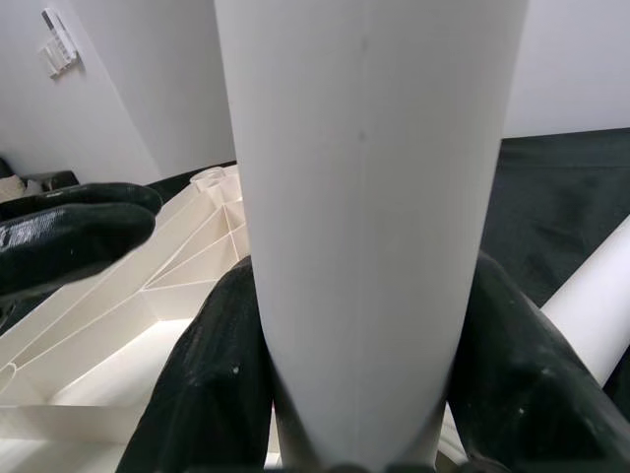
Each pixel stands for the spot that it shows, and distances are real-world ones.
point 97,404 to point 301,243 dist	0.281 metres
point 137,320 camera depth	0.328 metres
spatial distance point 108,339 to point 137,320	0.025 metres
